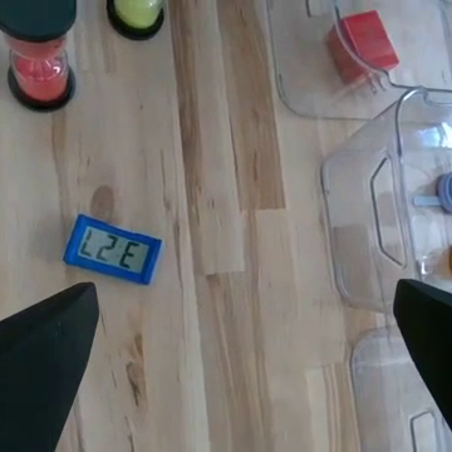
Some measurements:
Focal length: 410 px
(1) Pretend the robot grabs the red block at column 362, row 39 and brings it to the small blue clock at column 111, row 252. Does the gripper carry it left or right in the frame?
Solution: left
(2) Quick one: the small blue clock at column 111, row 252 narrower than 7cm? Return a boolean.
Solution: true
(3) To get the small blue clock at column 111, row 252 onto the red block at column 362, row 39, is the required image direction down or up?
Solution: up
